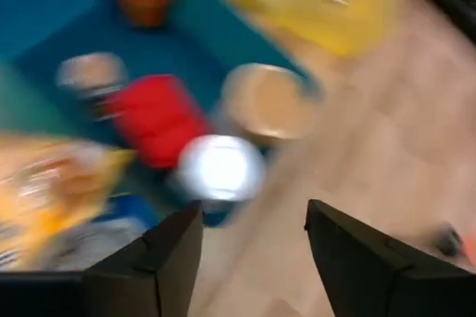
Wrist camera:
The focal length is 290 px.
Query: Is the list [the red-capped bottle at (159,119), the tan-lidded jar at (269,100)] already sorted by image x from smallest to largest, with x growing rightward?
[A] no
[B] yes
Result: [B] yes
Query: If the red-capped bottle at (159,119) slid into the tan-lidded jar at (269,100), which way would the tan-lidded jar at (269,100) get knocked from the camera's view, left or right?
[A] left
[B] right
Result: [B] right
